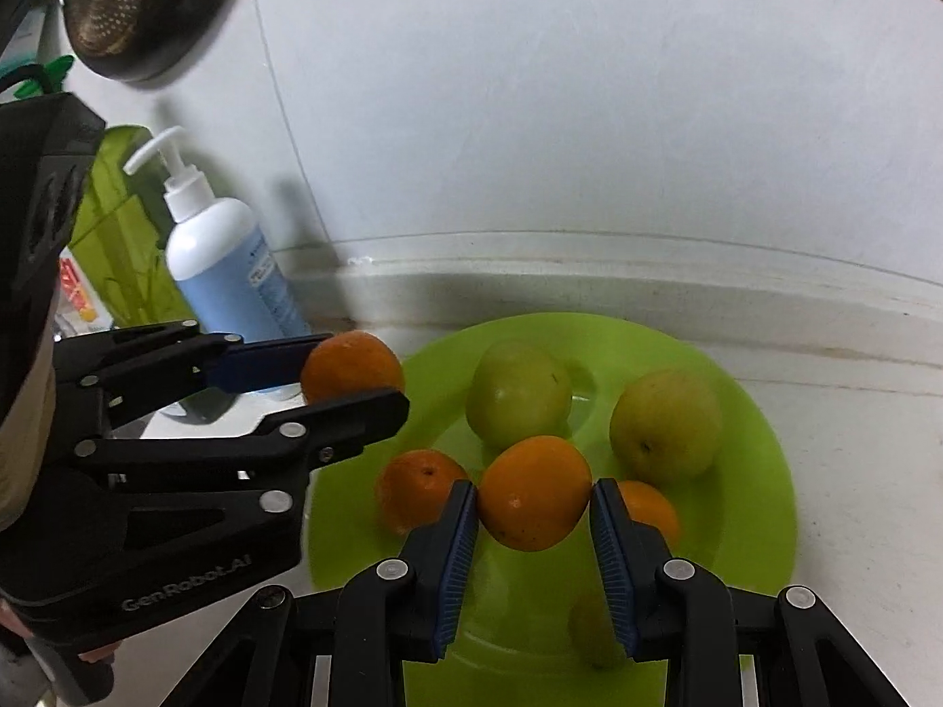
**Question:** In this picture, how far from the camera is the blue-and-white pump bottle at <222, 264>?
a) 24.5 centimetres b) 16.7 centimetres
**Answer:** b

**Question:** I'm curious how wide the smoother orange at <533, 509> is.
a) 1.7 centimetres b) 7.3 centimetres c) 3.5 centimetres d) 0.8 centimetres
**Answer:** c

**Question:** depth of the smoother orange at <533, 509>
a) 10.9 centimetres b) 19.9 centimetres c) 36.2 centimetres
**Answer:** a

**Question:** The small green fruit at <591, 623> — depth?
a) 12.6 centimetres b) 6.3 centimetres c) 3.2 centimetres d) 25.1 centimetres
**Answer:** a

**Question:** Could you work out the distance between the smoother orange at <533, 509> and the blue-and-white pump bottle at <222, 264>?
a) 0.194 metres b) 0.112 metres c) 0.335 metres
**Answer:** a

